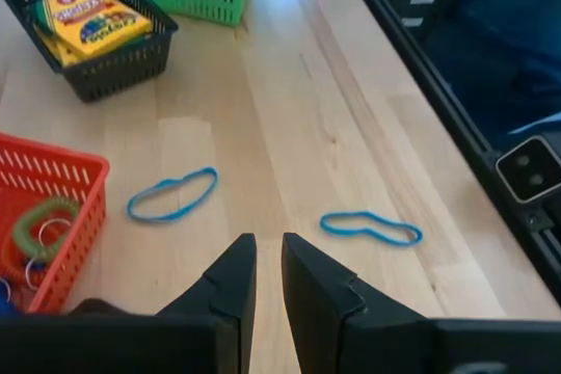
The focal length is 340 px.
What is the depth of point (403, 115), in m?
0.339
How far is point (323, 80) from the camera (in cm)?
35.6
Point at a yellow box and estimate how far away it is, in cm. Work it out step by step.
Location: (95, 25)
Endpoints: (44, 29), (151, 29)
Size in pixels = 151 - 44 = 107 px
Physical size ≈ 9.5 cm
Depth = focal length · physical size / size in pixels = 340 · 9.5 / 107 = 30.2 cm
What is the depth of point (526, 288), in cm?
25.3
